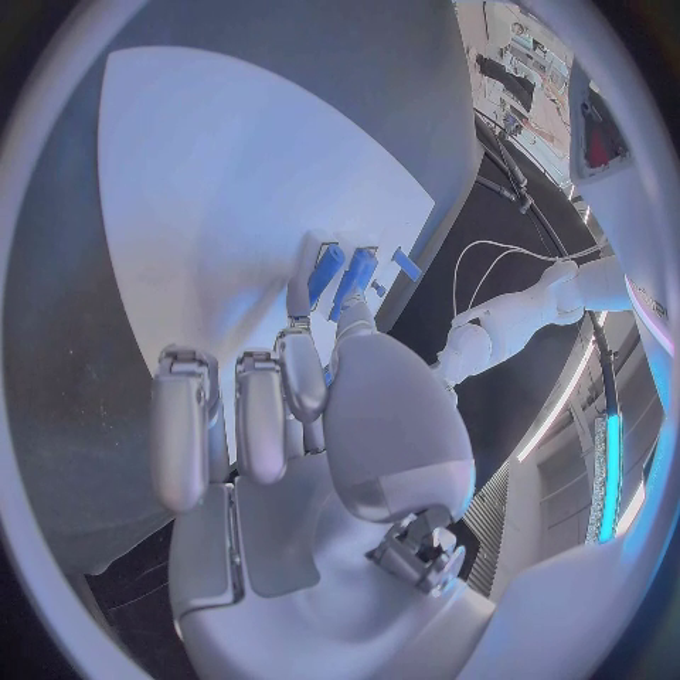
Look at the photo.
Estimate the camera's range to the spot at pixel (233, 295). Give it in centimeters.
about 10.8 cm
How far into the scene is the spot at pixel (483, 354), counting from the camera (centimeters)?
about 32.2 cm
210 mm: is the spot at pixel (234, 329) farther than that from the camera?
no
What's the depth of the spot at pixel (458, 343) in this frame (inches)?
about 13.6 in
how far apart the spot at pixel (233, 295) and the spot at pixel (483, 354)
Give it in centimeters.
about 43.0 cm
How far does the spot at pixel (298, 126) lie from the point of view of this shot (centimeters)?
about 7.3 cm
